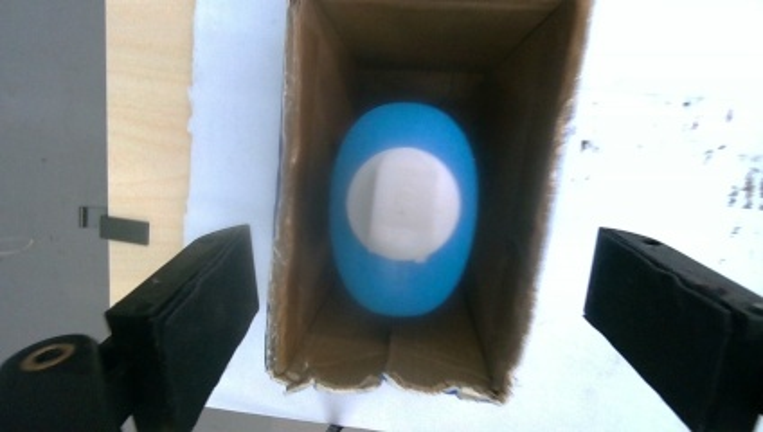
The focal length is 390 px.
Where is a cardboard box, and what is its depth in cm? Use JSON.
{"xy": [477, 58], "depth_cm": 22.7}
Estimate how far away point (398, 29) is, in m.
0.180
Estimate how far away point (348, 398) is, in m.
0.338
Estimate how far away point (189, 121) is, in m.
0.316
